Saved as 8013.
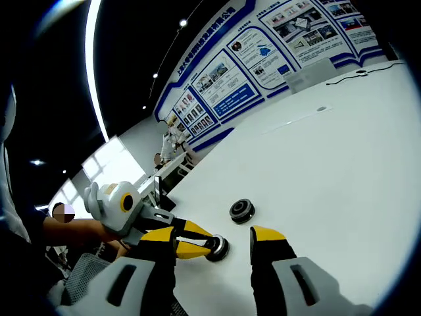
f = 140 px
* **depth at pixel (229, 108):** 2.62 meters
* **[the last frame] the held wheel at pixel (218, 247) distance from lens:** 0.17 meters
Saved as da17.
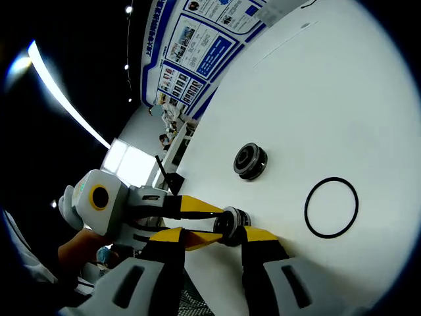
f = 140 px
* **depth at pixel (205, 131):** 0.51 meters
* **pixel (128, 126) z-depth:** 3.81 meters
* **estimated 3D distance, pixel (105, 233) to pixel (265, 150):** 0.21 meters
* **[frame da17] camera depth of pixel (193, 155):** 0.51 meters
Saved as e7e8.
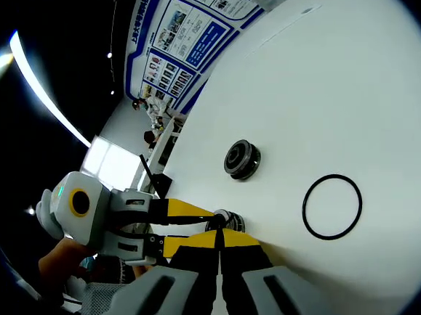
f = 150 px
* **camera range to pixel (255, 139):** 0.18 meters
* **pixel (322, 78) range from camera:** 0.12 meters
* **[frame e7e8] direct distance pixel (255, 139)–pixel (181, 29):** 2.60 meters
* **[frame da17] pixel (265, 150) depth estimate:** 0.16 meters
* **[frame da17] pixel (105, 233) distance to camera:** 0.09 meters
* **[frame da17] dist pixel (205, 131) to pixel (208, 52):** 2.24 meters
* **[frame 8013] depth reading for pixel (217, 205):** 0.31 meters
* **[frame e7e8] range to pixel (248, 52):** 0.41 meters
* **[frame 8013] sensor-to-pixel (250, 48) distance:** 1.55 meters
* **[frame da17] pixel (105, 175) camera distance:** 0.12 meters
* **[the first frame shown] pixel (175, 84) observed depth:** 2.94 meters
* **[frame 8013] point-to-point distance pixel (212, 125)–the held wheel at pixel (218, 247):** 3.18 meters
